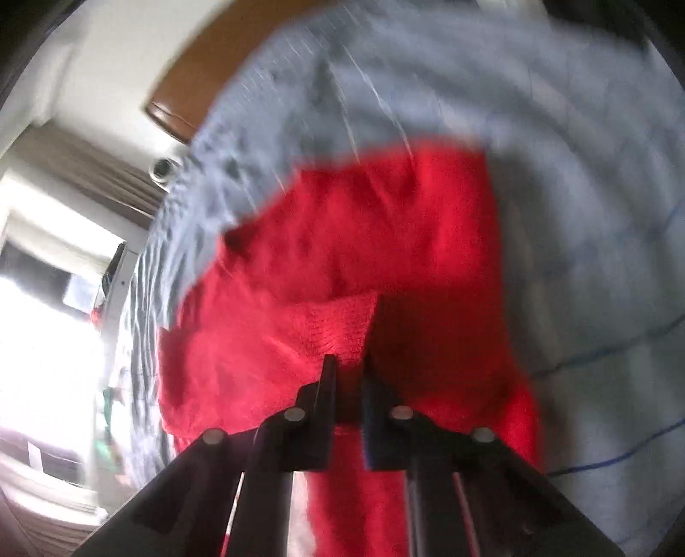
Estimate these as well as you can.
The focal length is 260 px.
Any red sweater in view? Format: JSON Answer: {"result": true}
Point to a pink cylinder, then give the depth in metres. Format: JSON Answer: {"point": null, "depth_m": null}
